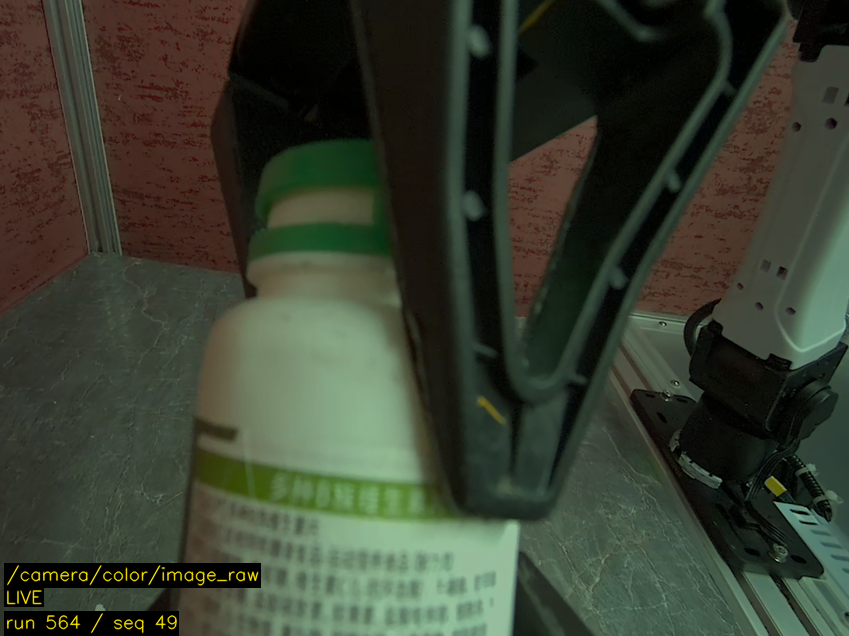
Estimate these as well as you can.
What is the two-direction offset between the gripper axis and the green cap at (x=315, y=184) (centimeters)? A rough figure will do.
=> left 0 centimetres and up 7 centimetres
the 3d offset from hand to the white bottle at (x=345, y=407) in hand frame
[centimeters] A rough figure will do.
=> left 0 centimetres, up 6 centimetres and back 2 centimetres
